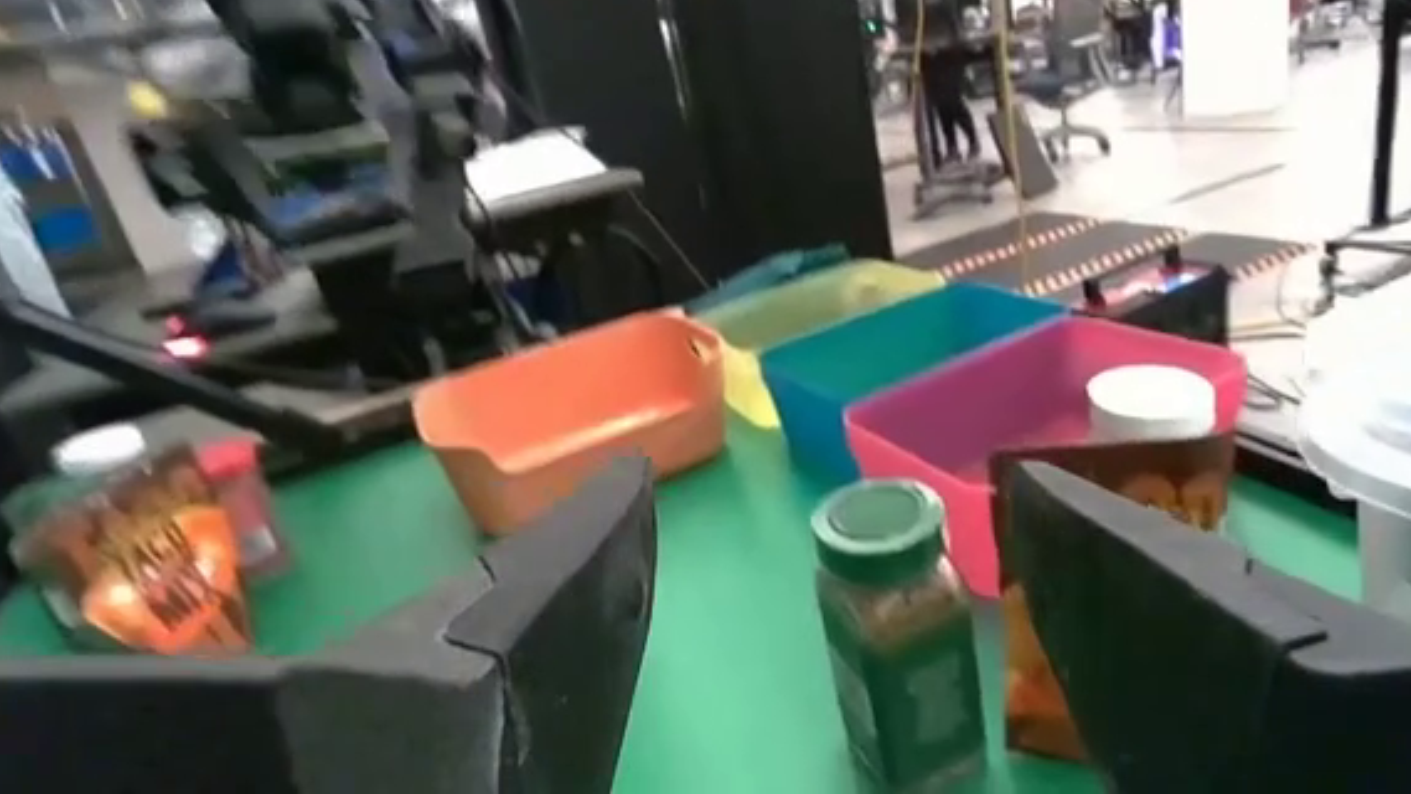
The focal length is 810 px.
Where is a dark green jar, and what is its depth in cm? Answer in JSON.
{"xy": [891, 594], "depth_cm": 26.3}
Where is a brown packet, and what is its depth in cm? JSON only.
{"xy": [1166, 475], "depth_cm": 26.0}
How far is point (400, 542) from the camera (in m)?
0.548
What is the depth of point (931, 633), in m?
0.270
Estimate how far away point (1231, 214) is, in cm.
368.7
